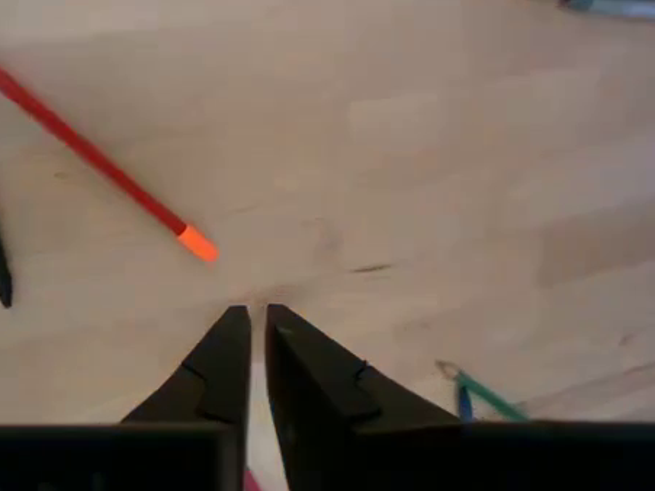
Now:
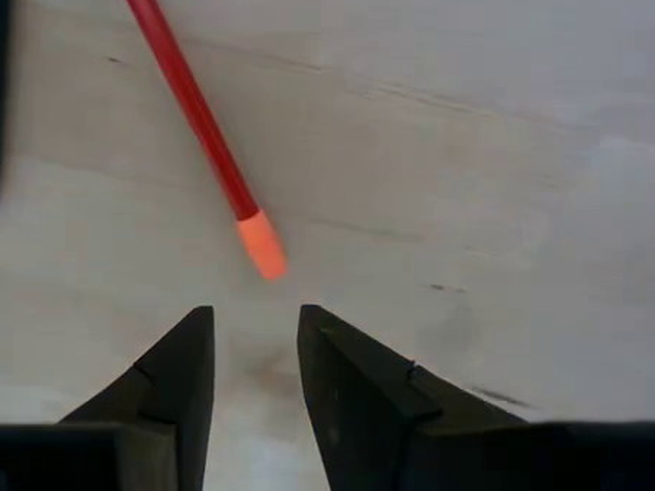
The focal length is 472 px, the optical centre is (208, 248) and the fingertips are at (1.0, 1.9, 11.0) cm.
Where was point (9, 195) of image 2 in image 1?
[23, 286]
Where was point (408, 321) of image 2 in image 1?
[300, 250]
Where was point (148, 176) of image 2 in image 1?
[111, 235]
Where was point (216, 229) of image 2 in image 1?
[167, 248]
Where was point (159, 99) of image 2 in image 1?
[97, 186]
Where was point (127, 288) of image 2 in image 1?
[126, 310]
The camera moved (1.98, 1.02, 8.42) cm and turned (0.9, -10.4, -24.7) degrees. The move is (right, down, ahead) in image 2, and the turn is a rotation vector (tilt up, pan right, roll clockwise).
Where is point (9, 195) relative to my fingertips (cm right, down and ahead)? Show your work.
In image 1: (23, 286)
Lens distortion: small
Corrected for the turn = (23, 286) rotated by (-0.9, 10.4, 24.7) degrees = (113, 232)
Parallax in x = 113 - 9 = 104 px
Pixels from centre = 113 - 208 = -95 px
Depth = (focal length * move right - pixels from centre * move ahead) / parallax = (472 * 1.98 - (-95) * 8.42) / 104 = (934.56 - (-799.9)) / 104 = 1734.46 / 104 = 16.7 cm
Right of the camera = (x - centre x) * depth / focal length = (9 - 208) * 16.7 / 472 = -7.0 cm
Down from the camera = (y - centre y) * depth / focal length = (195 - 248) * 16.7 / 472 = -1.9 cm
Offset = (right, down, depth) - fingertips = (-7.0, -1.9, 16.7) - (1.0, 1.9, 11.0) = (-8.0, -3.8, 5.7) cm
Would the fingertips close on that exact spot? no
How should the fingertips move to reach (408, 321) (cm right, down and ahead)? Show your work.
In image 1: (300, 250)
Lens distortion: small, but the shift is too small to rely on once the turn is undone
Depth: about 16.9 cm
Right of the camera = (x - centre x) * depth / focal length = (408 - 208) * 16.9 / 472 = 7.2 cm
Down from the camera = (y - centre y) * depth / focal length = (321 - 248) * 16.9 / 472 = 2.6 cm
Offset = (right, down, depth) - fingertips = (7.2, 2.6, 16.9) - (1.0, 1.9, 11.0) = (6.2, 0.7, 5.9) cm
Would the fingertips close on that exact spot? no
